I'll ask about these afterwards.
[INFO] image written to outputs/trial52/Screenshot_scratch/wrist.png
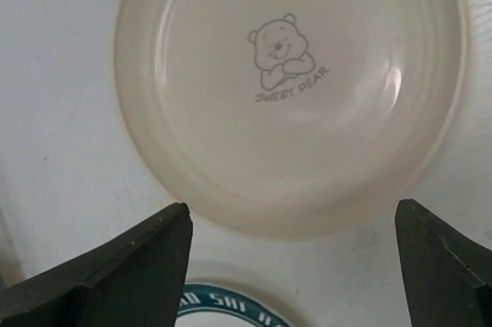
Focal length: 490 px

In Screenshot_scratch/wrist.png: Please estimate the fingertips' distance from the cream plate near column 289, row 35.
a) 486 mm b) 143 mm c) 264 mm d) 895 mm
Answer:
b
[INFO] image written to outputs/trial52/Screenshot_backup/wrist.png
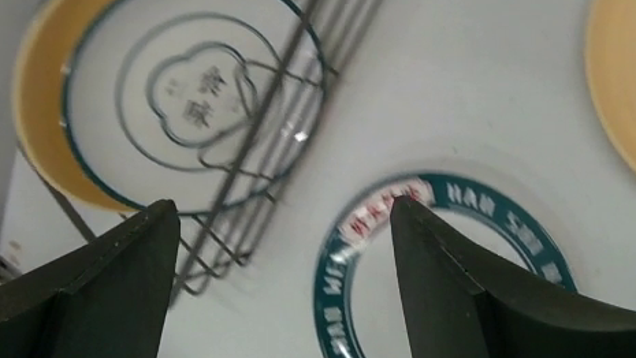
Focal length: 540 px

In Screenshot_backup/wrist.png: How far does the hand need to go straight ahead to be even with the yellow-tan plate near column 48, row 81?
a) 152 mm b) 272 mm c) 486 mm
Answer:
a
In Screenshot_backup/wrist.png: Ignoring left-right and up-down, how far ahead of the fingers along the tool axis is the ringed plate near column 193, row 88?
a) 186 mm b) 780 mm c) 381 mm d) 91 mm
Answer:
a
